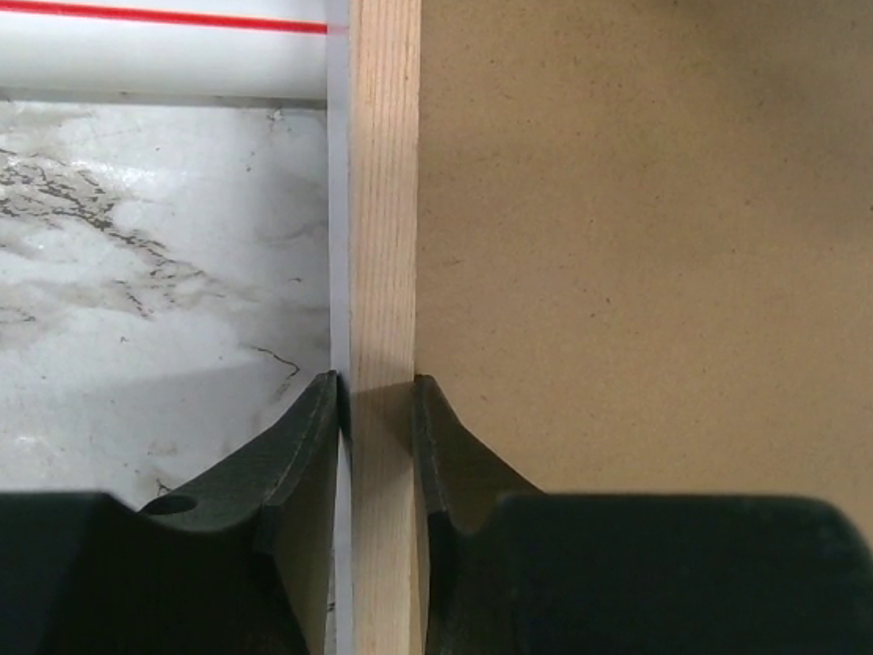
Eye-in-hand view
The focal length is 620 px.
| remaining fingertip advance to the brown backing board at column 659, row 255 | 1.6 inches. |
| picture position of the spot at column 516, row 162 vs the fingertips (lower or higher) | Higher. |
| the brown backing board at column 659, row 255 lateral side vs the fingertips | Right. |
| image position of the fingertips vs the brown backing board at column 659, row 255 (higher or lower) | Lower. |
